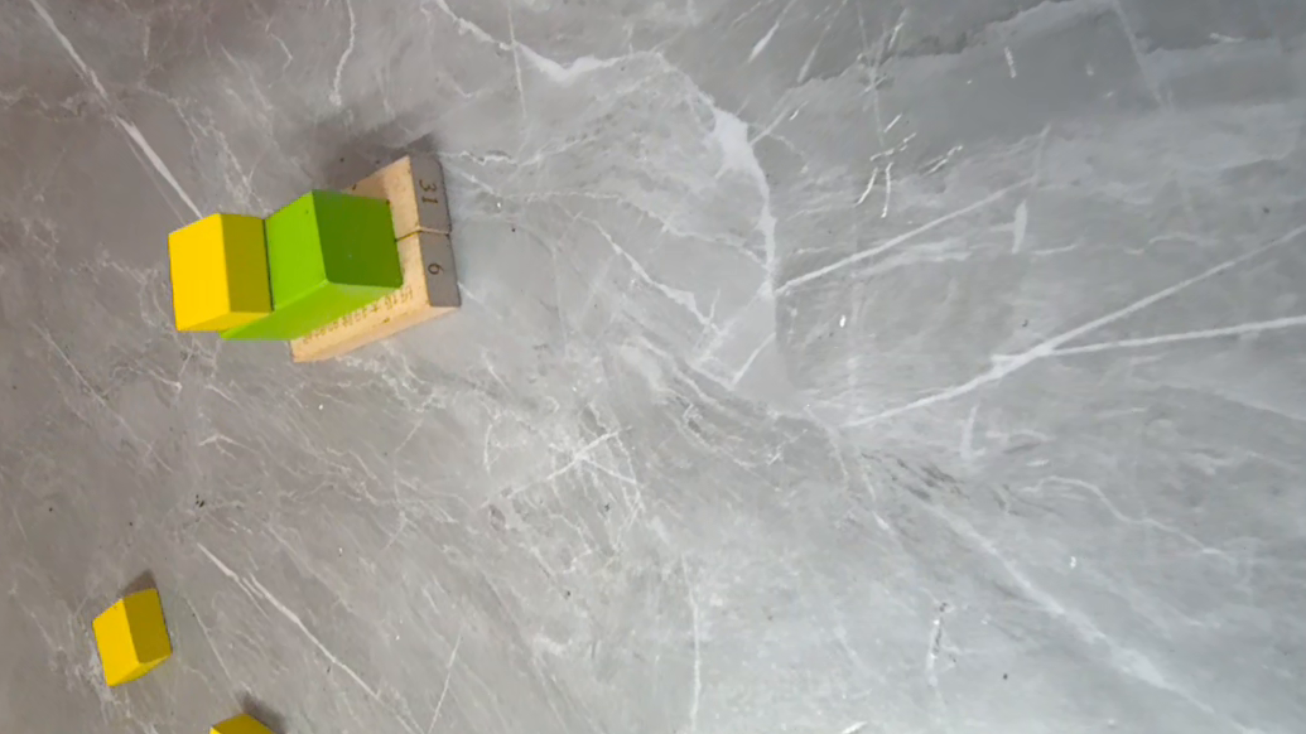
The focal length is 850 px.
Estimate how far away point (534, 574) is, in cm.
27.7
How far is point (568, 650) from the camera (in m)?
0.270
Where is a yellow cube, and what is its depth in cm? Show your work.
Location: (220, 247)
Endpoints: (214, 215), (225, 329)
Span in the image = √((225 − 214)² + (329 − 215)²) = 115 px
Real span ≈ 3.3 cm
Depth = focal length × real span / span in the image = 850 × 3.3 / 115 = 24.4 cm
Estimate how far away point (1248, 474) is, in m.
0.179
